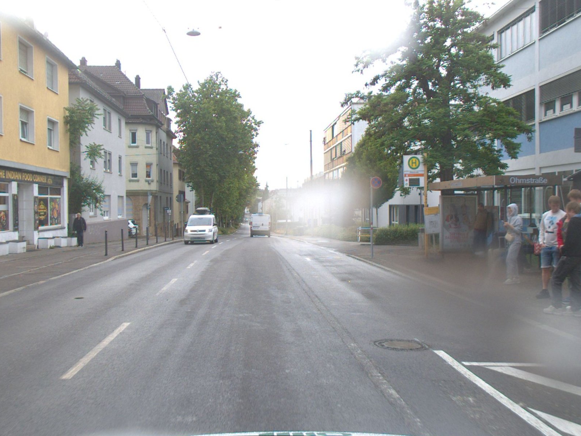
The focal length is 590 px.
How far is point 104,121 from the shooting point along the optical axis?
40.2 metres

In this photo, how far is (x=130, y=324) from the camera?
8464 mm

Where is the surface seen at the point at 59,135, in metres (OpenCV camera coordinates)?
(-11.94, -4.04, 29.99)

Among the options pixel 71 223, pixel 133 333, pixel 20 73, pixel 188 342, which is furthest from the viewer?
pixel 71 223

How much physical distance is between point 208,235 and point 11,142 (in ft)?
46.1

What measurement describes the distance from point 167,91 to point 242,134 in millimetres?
9088

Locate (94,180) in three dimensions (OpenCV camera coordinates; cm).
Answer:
(-1259, -233, 3737)

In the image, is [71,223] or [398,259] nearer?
[398,259]

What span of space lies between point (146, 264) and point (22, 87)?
11.2m

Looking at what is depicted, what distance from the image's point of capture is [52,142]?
29.8 meters

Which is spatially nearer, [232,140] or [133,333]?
[133,333]

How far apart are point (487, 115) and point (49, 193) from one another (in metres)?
20.8

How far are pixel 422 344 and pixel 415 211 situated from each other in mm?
40923

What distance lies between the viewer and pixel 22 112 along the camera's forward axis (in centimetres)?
2553

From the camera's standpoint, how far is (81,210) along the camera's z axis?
34.0m

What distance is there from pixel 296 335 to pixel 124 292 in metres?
5.63

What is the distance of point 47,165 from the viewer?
91.8ft

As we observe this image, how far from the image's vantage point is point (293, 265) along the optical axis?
18865 millimetres

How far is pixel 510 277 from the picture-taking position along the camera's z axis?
13189 millimetres

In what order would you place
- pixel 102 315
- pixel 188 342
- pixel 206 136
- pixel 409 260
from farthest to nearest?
pixel 206 136
pixel 409 260
pixel 102 315
pixel 188 342

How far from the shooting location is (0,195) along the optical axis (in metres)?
23.2

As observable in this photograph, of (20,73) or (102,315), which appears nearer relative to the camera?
(102,315)

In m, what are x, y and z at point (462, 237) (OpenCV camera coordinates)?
(5.98, 0.64, 20.63)
